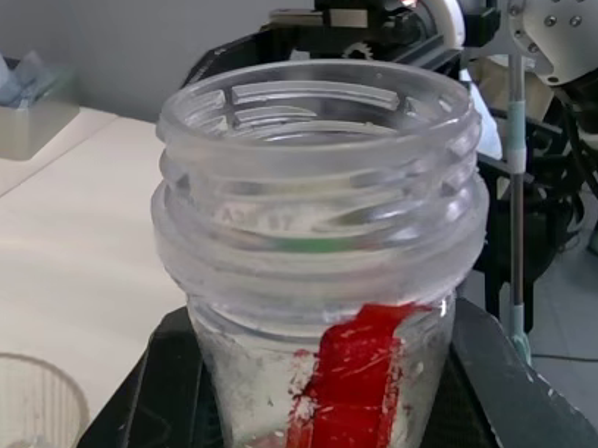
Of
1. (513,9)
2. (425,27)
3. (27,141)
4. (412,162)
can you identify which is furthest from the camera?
(27,141)

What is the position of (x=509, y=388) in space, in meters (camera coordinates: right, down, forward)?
(0.023, 0.018, 0.064)

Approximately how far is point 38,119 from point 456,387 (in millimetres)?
595

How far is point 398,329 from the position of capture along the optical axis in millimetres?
61

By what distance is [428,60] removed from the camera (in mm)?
218

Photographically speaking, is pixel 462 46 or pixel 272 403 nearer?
pixel 272 403

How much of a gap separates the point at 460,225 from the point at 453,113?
0.013m

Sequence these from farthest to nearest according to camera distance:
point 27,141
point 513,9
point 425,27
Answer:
1. point 27,141
2. point 513,9
3. point 425,27

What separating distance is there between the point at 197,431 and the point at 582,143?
0.331m

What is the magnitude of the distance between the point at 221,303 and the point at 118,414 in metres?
0.017

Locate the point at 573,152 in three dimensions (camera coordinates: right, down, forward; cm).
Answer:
(15.8, -4.1, 34.8)

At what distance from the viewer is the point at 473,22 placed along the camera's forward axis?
10.04 inches

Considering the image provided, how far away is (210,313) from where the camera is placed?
65 mm

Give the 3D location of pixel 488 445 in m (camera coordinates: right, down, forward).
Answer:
(0.019, 0.022, 0.058)

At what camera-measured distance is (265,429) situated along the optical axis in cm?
6.8

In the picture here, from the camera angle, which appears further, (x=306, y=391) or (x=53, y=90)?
(x=53, y=90)

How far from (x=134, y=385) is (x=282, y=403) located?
1.7cm

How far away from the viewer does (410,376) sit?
6.5 centimetres

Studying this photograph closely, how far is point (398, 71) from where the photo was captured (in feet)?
0.261

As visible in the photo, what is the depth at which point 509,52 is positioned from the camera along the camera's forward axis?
330 mm

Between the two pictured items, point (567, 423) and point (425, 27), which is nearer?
point (567, 423)

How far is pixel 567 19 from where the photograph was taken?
0.969 feet
